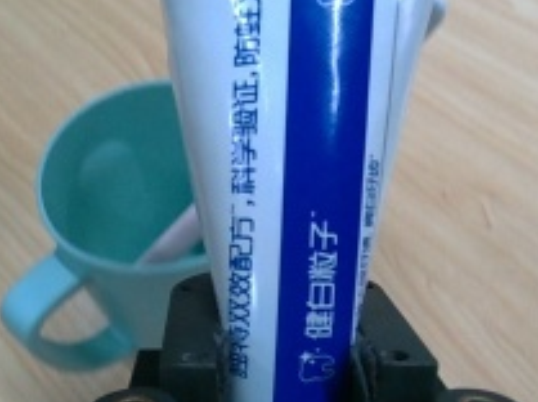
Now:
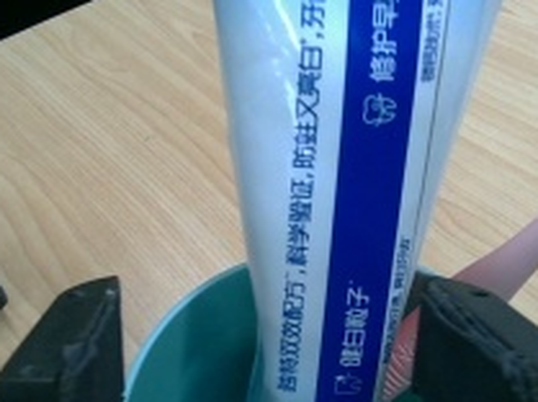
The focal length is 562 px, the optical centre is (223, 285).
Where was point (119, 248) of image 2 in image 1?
[43, 121]
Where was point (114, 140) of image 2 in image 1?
[35, 35]
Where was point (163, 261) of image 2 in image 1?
hidden
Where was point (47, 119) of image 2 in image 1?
out of view
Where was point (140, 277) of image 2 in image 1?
hidden
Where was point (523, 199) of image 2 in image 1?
hidden
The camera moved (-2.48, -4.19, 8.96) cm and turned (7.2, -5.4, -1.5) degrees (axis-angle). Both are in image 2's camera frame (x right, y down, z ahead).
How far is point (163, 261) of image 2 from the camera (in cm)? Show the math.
In image 1: hidden, so can't triangulate
Estimated depth: about 26.9 cm
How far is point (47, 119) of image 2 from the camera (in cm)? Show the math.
In image 1: out of view, so can't triangulate
Estimated depth: about 34.9 cm
